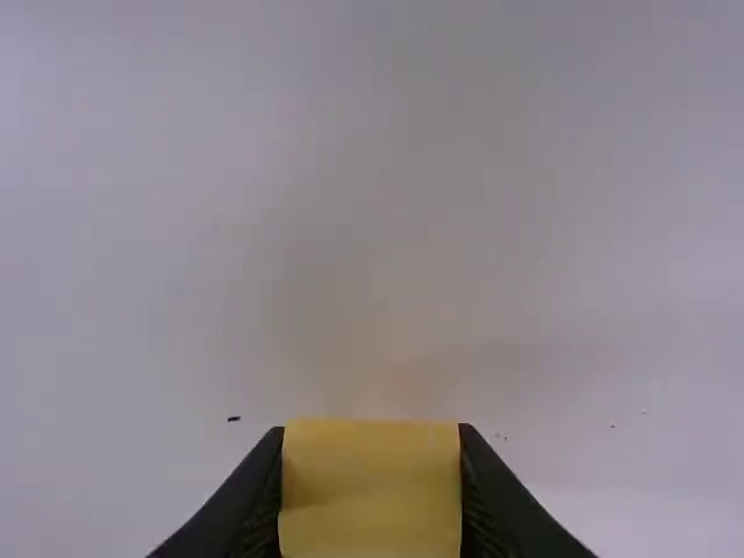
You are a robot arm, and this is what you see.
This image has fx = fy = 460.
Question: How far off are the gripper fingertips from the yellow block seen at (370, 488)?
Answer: 1.5cm.

